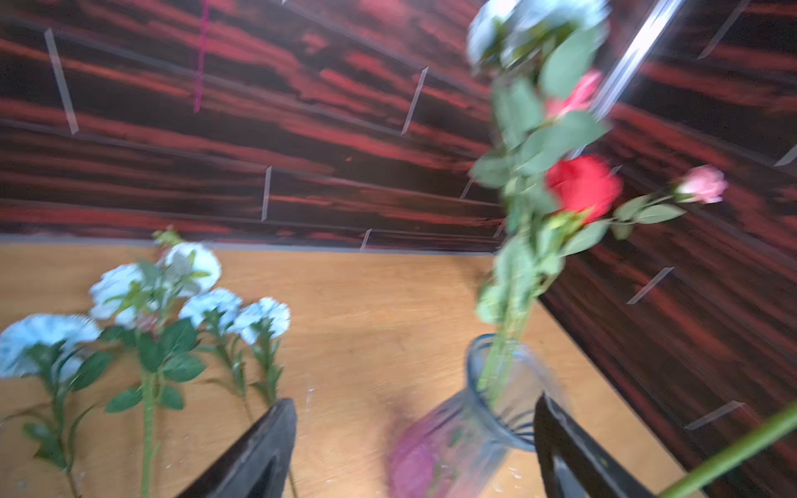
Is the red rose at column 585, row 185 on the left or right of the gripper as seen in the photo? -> right
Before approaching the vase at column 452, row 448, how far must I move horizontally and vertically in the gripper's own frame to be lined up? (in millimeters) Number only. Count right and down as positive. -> (41, 183)
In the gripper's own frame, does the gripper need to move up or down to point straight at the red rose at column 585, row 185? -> up
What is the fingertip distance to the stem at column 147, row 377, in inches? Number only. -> 14
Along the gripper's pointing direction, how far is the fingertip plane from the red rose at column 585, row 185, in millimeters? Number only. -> 198
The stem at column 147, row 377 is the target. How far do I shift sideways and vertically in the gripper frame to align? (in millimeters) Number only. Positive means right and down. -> (-283, 162)
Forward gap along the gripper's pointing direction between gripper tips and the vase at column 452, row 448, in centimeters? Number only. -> 9
